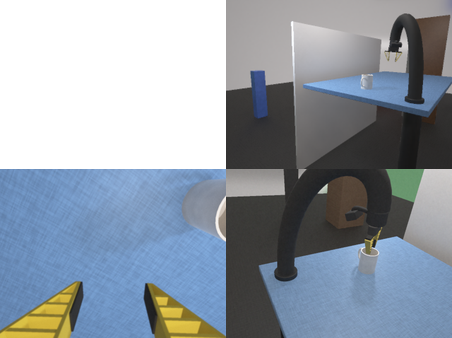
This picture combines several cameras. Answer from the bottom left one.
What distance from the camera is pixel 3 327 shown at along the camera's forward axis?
363mm

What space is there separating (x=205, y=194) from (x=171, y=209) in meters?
0.064

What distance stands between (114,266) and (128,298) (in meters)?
0.086

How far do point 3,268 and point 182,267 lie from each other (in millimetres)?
348

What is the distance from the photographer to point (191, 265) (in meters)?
0.317

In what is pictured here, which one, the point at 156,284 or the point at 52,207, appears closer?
the point at 52,207

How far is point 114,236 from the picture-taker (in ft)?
0.948

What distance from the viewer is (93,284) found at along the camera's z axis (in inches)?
12.85

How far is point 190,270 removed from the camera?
0.322 meters

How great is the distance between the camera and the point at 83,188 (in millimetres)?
256

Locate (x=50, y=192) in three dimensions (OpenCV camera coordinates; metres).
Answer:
(-0.100, -0.097, 0.257)

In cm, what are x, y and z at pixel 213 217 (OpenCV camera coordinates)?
(11.9, -4.3, 19.2)

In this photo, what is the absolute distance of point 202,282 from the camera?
0.333 meters

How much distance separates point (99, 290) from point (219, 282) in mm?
249

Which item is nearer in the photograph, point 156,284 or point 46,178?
point 46,178

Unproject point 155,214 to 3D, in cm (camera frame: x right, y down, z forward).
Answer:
(7.2, -6.7, 27.6)

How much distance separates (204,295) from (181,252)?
123mm

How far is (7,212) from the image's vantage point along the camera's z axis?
0.875 ft

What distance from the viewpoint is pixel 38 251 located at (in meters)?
0.295

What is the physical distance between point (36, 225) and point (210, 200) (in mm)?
265
